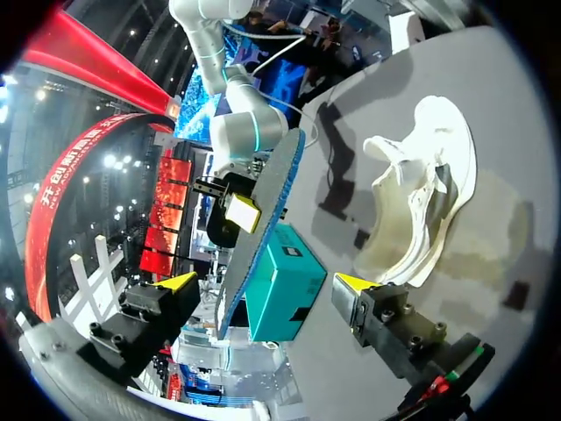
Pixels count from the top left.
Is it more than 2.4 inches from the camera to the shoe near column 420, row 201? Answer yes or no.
Yes

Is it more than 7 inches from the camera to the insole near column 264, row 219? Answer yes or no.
No

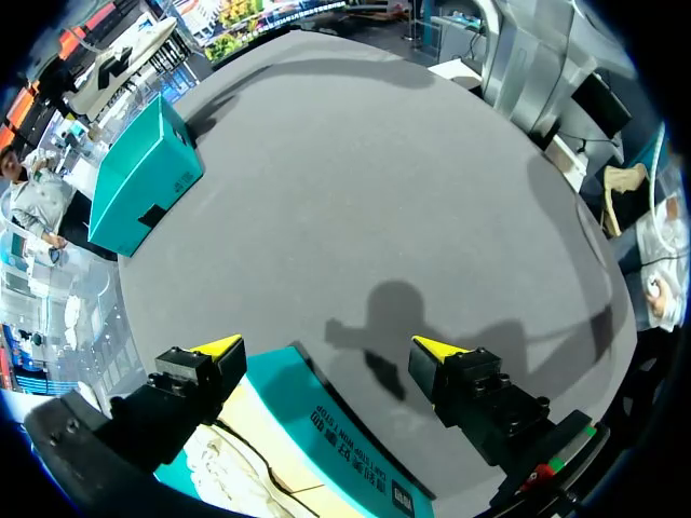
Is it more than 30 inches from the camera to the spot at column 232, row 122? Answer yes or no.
No

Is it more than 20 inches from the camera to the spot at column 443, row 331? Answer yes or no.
No

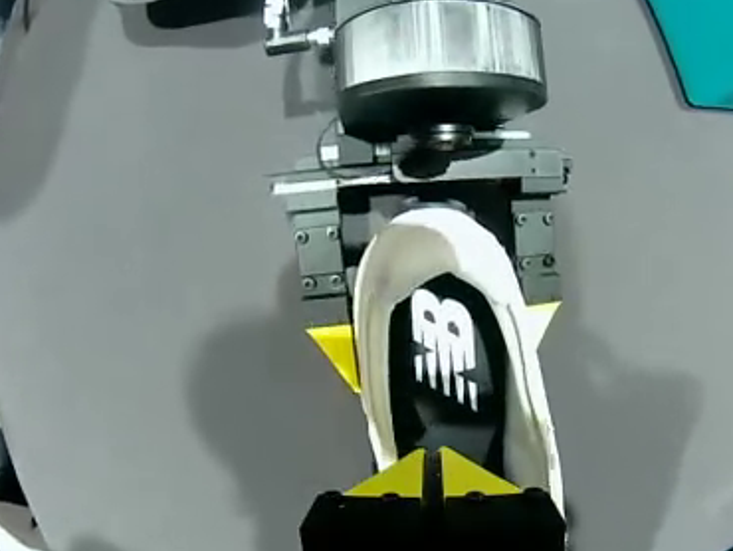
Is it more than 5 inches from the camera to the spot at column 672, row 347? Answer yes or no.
Yes

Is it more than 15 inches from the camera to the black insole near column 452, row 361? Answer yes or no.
No

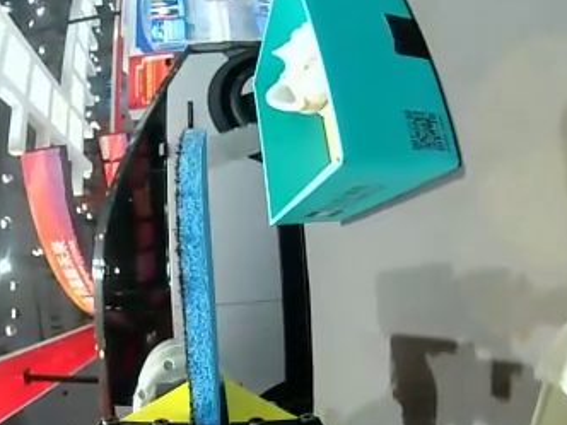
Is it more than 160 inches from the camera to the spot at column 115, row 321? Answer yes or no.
No

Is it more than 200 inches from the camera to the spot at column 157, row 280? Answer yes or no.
No

